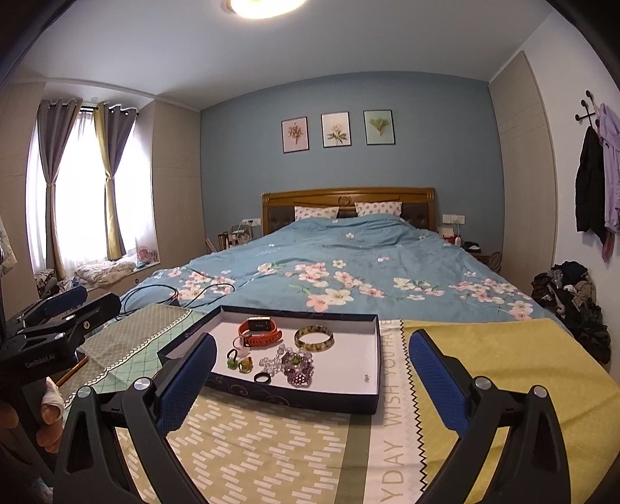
| deeper object, the surface at (x=494, y=302) vs the surface at (x=421, y=153) | the surface at (x=421, y=153) |
| the surface at (x=374, y=319) or the surface at (x=173, y=178) in front | the surface at (x=374, y=319) |
| the surface at (x=386, y=154) depth estimate | 213 centimetres |
| farthest of the surface at (x=503, y=330) and the surface at (x=289, y=465) | the surface at (x=503, y=330) |
| line length the surface at (x=503, y=330) to the surface at (x=421, y=153) | 227 centimetres |
| true distance the surface at (x=494, y=302) to the surface at (x=374, y=319) | 53 centimetres |
